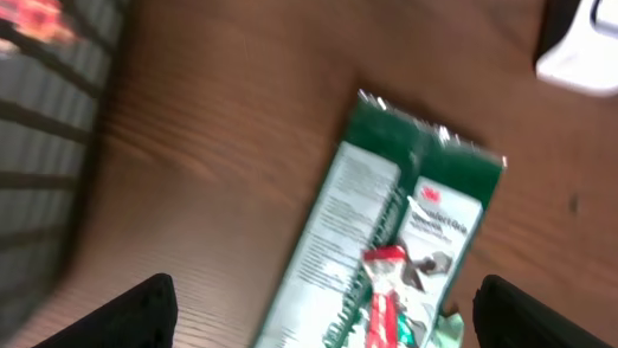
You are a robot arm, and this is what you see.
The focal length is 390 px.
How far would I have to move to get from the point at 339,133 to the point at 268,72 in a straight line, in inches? 3.5
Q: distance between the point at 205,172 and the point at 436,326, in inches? 9.6
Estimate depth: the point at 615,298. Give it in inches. 14.5
